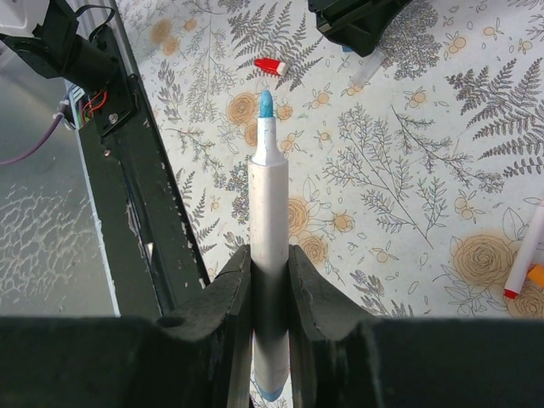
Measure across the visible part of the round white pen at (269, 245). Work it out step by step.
Real size ≈ 1.2 cm
Opposite edges: (250, 246), (288, 245)
Size in the image = √((288 − 250)² + (246 − 245)²) = 38 px
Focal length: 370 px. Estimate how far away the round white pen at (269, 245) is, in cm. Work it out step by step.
Depth = focal length × real size ÷ size in the image = 370 × 1.2 ÷ 38 = 11.7 cm
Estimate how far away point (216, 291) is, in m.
0.10
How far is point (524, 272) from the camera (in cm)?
26.2
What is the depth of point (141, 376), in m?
0.03
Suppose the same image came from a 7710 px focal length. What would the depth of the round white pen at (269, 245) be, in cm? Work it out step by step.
Depth = focal length × real size ÷ size in the image = 7710 × 1.2 ÷ 38 = 243.5 cm
